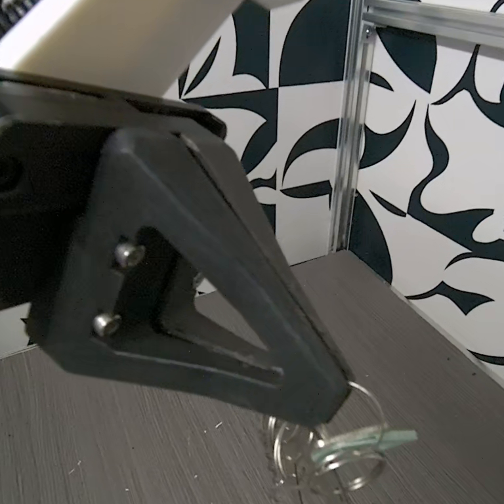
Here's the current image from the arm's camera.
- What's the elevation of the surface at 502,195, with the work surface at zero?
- Its height is 21.8 cm.
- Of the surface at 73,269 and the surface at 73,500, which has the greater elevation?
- It's the surface at 73,269.
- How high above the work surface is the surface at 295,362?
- It's 38.0 cm up.
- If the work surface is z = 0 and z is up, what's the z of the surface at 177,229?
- Its height is 40.8 cm.
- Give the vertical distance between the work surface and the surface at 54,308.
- Its height is 38.3 cm.
